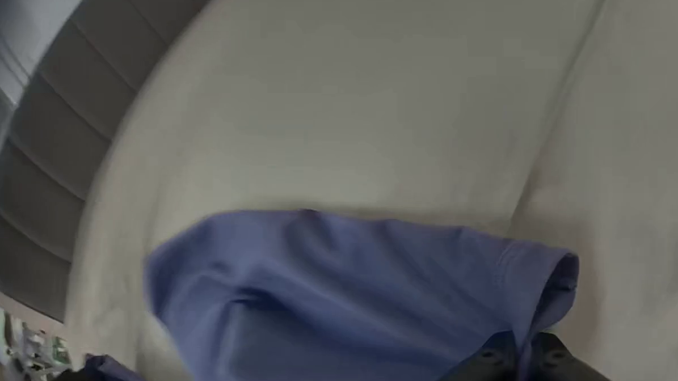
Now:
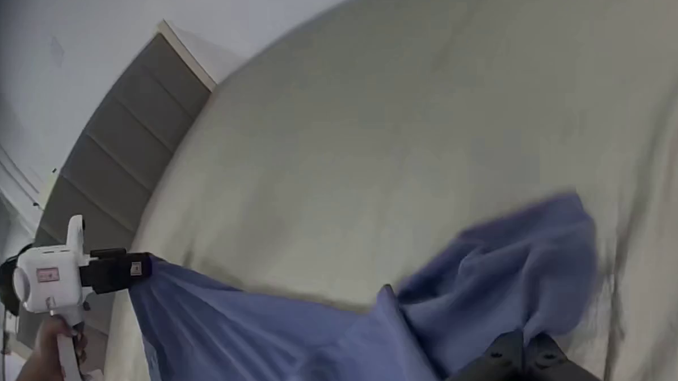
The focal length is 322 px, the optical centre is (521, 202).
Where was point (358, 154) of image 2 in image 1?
[453, 143]
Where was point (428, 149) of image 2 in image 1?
[629, 190]
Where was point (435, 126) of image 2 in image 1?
[636, 136]
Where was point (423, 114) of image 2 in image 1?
[603, 99]
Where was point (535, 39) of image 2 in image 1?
out of view
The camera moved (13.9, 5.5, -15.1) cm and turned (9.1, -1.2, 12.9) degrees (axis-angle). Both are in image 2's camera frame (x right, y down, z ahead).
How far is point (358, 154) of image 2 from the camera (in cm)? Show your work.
In image 1: (453, 143)
Lens distortion: too large to triangulate
Depth ≈ 31.4 cm
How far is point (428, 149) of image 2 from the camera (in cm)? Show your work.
In image 1: (629, 190)
Lens distortion: small
With the camera's turn undone = (629, 190) rotated by (-9.1, 1.2, -12.9) degrees = (637, 216)
Shift in x = 637 − 428 = 209 px
Pixels from centre = 637 − 521 = 116 px
Depth = (focal length × move right − pixels from centre × move ahead) / shift = (322 × 13.9 − 116 × (-15.1)) / 209 = (4475.8 − (-1751.6)) / 209 = 6227.4 / 209 = 29.8 cm
